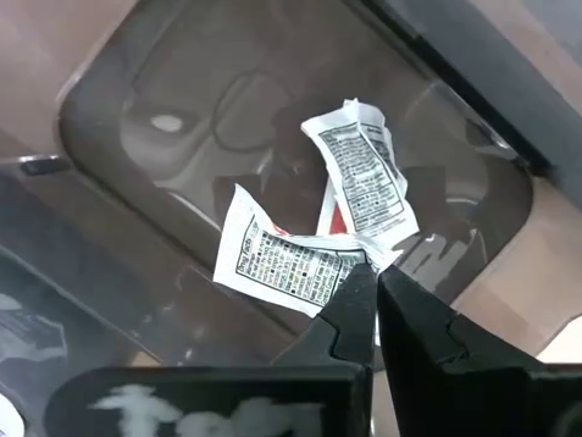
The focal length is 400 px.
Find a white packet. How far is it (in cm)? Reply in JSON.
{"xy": [367, 182], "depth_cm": 15.7}
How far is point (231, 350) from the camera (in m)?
0.174
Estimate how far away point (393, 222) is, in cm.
15.9
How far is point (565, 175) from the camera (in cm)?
15.7
